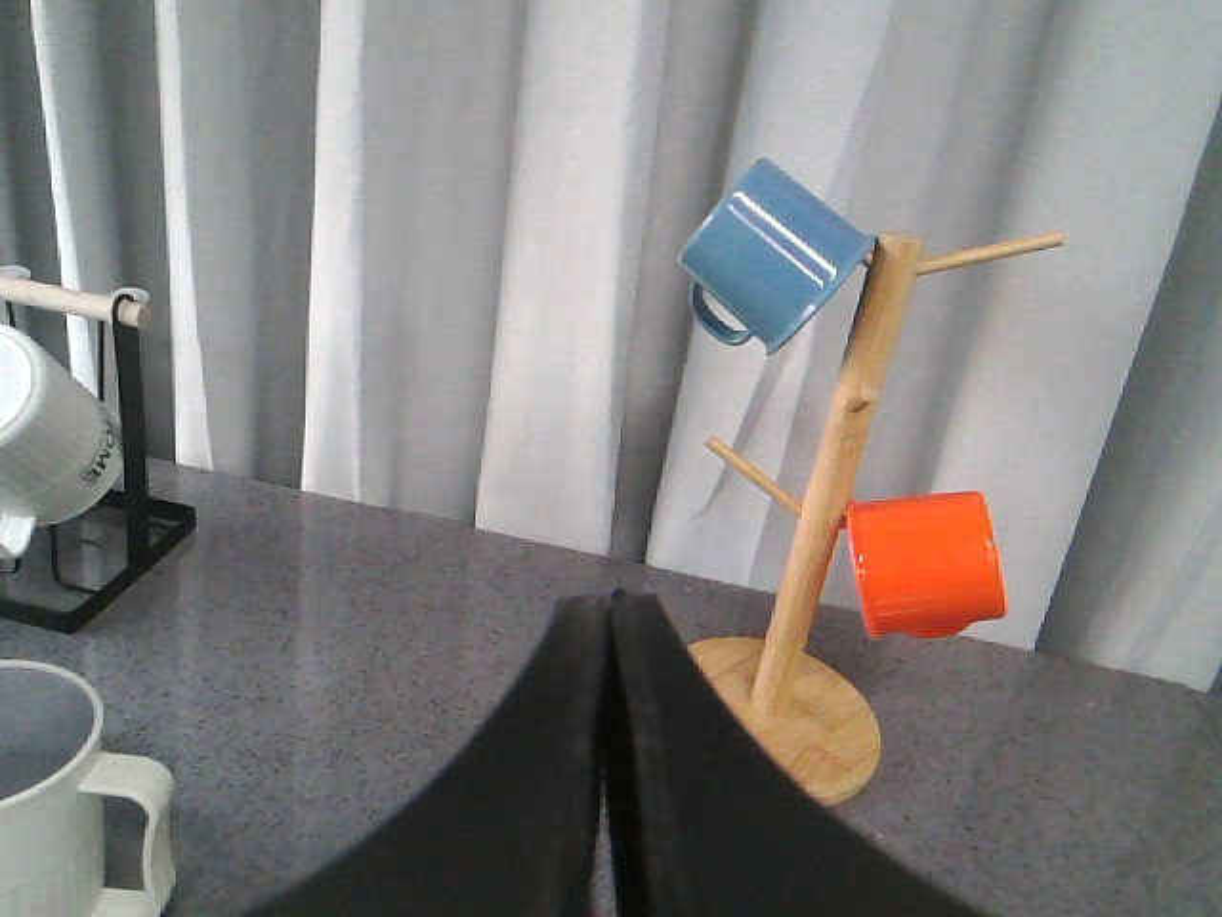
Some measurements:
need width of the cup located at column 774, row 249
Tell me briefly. The width across the cup located at column 774, row 249 works out to 2.6 inches.
